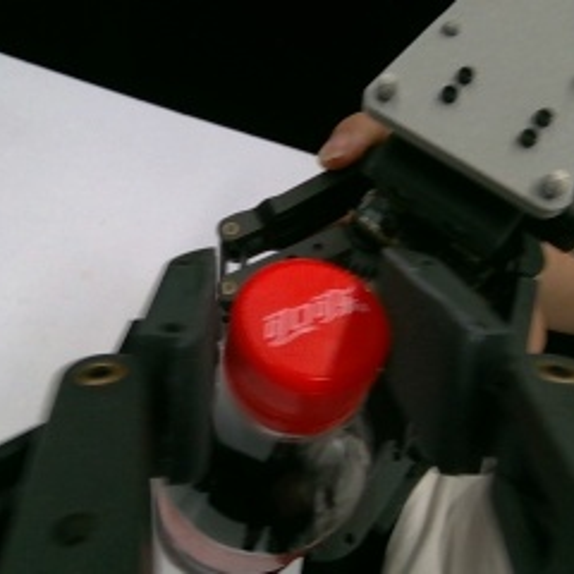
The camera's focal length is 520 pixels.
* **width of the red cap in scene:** 1.3 inches
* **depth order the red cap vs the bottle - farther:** the bottle
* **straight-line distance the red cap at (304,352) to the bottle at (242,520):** 2.2 inches
